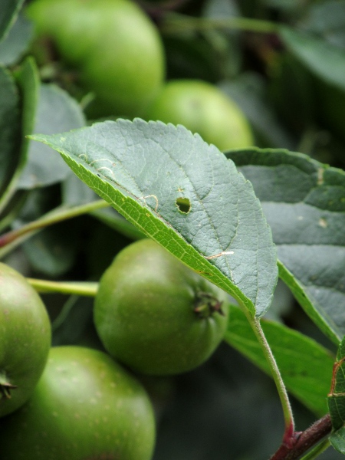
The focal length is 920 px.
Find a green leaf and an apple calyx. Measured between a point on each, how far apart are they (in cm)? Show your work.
Green leaf: pixel (161, 190), depth ≈ 24.0 cm
Apple calyx: pixel (207, 305), depth ≈ 26.3 cm
Difference across the image ≈ 3.4 cm
Depth difference = 26.3 - 24.0 = 2.3 cm
Straight-line distance = √(difference across the image² + depth difference²) = √(3.4² + 2.3²) = 4.1 cm
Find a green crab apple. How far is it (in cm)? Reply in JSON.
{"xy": [158, 311], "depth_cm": 26.0}
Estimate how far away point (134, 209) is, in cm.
23.1
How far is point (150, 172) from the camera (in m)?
0.243
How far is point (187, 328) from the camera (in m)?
0.262
